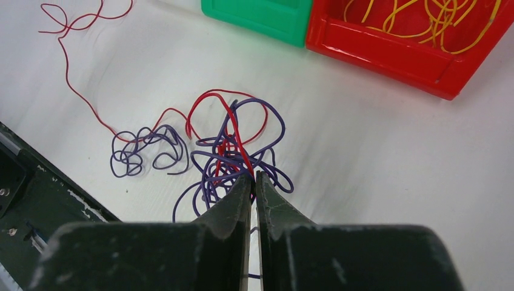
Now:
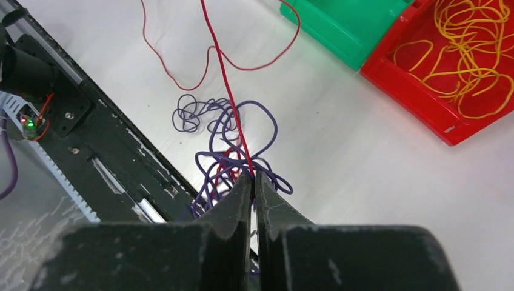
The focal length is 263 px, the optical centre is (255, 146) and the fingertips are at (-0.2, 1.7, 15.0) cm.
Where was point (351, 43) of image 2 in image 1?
[284, 15]
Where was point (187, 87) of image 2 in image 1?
[122, 125]
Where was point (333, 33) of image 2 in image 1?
[261, 11]
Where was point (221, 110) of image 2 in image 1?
[165, 140]
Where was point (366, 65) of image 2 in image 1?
[310, 35]
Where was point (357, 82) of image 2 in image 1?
[312, 63]
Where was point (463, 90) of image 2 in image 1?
[439, 22]
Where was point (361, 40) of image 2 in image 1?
[293, 7]
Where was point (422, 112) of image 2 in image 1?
[397, 67]
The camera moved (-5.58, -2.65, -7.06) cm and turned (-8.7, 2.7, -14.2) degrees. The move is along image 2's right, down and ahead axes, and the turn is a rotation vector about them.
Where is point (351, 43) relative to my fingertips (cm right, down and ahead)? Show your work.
Match in image 1: (284, 15)
Lens distortion: small
Corrected for the turn = (284, 15) rotated by (8.7, -2.7, 14.2) degrees = (313, -27)
Disparity in y = -27 - 43 = -70 px
Pixels from centre = -27 - 146 = -173 px
Depth = (focal length * move down - pixels from centre * move ahead) / disparity = (263 * (-2.65) - (-173) * (-7.06)) / (-70) = (-696.95 - 1221.38) / (-70) = -1918.33 / (-70) = 27.4 cm
Right of the camera = (x - centre x) * depth / focal length = (351 - 255) * 27.4 / 263 = 10.0 cm
Down from the camera = (y - centre y) * depth / focal length = (43 - 146) * 27.4 / 263 = -10.7 cm
From the fingertips = (right, down, depth) - fingertips = (10.0, -10.7, 27.4) - (-0.2, 1.7, 15.0) = (10.2, -12.4, 12.4) cm
Would closing now pinch that exact spot? no
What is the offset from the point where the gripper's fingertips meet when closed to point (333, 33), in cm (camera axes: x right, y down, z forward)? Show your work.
Match in image 1: (261, 11)
Lens distortion: small
Corrected for the turn = (261, 11) rotated by (8.7, -2.7, 14.2) degrees = (290, -38)
Disparity in y = -38 - 33 = -71 px
Pixels from centre = -38 - 146 = -184 px
Depth = (focal length * move down - pixels from centre * move ahead) / disparity = (263 * (-2.65) - (-184) * (-7.06)) / (-71) = (-696.95 - 1299.04) / (-71) = -1995.99 / (-71) = 28.1 cm
Right of the camera ~ 8.4 cm
Down from the camera ~ -12.3 cm
From the fingertips = (right, down, depth) - fingertips = (8.4, -12.3, 28.1) - (-0.2, 1.7, 15.0) = (8.6, -14.0, 13.1) cm
Would closing now pinch that exact spot? no
